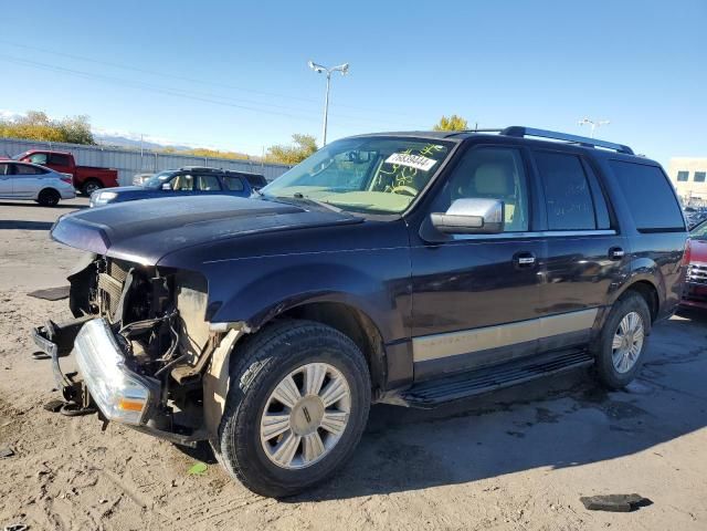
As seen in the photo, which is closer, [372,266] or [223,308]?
[223,308]

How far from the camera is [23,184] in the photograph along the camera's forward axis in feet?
60.1

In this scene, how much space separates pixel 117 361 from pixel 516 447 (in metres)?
2.59

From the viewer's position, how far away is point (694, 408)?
475 centimetres

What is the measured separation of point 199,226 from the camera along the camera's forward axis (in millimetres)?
2902

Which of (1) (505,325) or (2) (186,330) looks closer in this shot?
(2) (186,330)

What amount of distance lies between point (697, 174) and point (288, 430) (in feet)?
289

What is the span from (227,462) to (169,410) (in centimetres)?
38

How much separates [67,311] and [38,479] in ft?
10.9

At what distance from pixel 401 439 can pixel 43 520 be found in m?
2.07

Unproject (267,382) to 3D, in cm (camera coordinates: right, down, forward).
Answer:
(-41, 56, 270)

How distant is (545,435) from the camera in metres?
3.99

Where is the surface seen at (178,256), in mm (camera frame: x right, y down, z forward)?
(-795, -43, 2559)

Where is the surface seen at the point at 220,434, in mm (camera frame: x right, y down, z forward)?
(-638, 807, 2699)

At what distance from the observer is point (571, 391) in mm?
4969

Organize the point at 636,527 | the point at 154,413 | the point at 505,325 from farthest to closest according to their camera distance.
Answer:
1. the point at 505,325
2. the point at 636,527
3. the point at 154,413

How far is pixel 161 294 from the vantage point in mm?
2838

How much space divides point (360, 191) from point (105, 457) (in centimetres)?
222

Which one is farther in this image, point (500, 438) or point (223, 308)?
point (500, 438)

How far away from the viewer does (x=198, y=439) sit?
107 inches

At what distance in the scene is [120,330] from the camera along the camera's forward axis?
2.81 m

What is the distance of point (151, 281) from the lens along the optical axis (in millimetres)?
2789

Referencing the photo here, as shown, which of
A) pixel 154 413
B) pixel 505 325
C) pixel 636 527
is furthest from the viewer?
pixel 505 325
